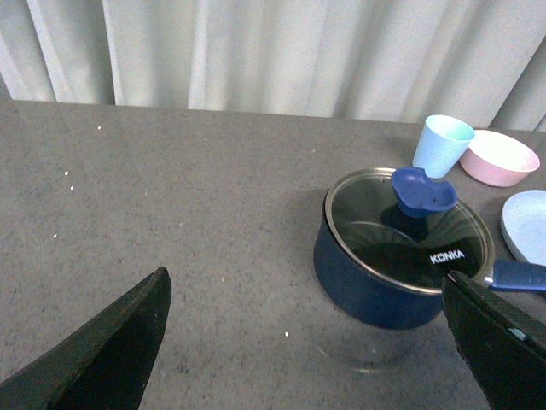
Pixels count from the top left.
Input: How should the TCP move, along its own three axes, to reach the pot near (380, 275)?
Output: 85 mm right, 126 mm down, 149 mm forward.
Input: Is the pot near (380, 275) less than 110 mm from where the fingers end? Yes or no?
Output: No.
